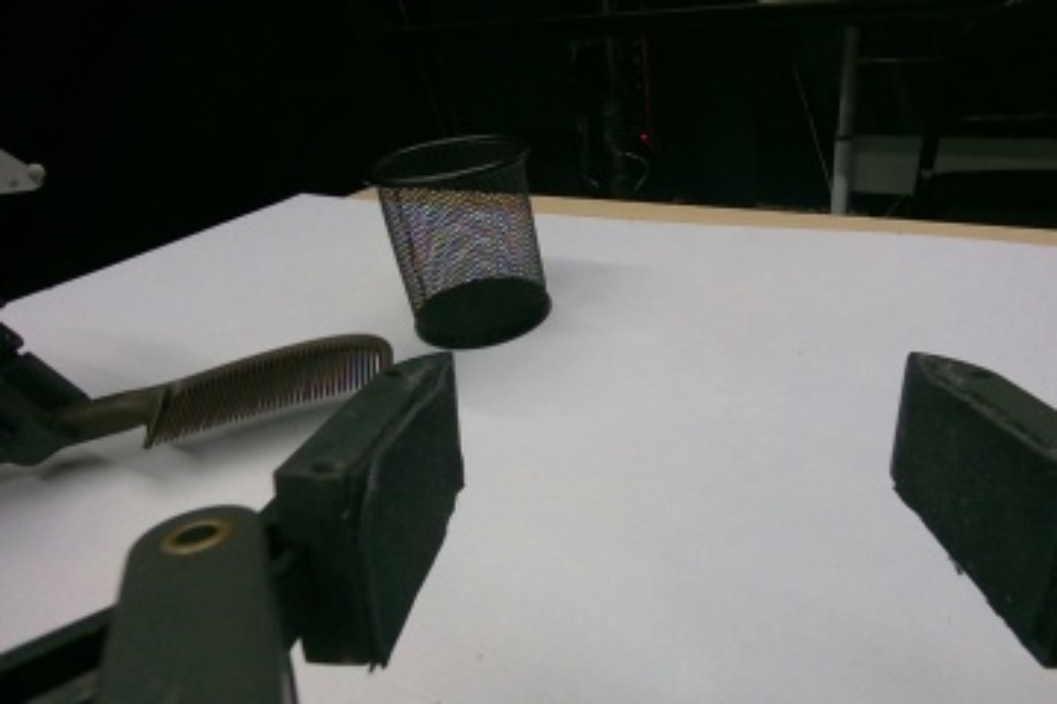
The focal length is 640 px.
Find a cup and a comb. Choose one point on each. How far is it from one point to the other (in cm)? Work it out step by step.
Cup: at (450, 183), depth: about 30.9 cm
Comb: at (321, 368), depth: about 30.6 cm
Offset in the image plane: about 10.9 cm
Depth offset = 30.9 - 30.6 = 0.3 cm
Straight-line distance = sqrt(offset in the image plane^2 + depth offset^2) = sqrt(10.9^2 + 0.3^2) = 10.9 cm
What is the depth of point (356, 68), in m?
1.42
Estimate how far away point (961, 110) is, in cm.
82.4
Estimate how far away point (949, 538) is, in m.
0.09
